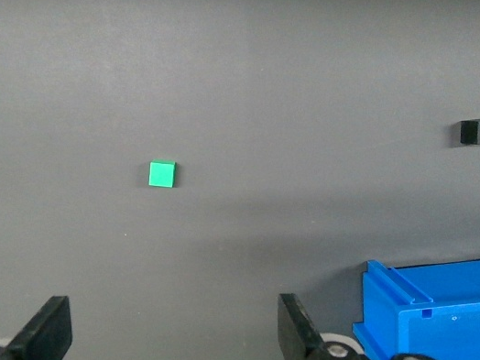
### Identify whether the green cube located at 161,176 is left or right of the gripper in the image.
left

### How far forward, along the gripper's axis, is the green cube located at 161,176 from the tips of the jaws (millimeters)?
around 375 mm

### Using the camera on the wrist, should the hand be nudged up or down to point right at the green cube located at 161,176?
up

